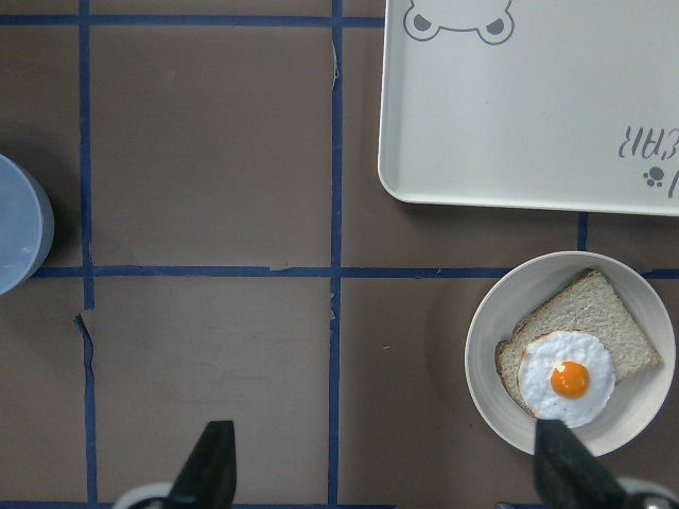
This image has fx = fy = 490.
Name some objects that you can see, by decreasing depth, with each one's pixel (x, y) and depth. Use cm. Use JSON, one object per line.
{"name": "white bowl", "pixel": [633, 403], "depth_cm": 47.2}
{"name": "white tray", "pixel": [542, 104], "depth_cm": 46.8}
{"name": "bread slice", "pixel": [590, 304], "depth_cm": 46.1}
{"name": "light blue bowl", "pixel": [27, 222], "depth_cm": 45.7}
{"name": "fried egg", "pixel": [569, 376], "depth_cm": 44.9}

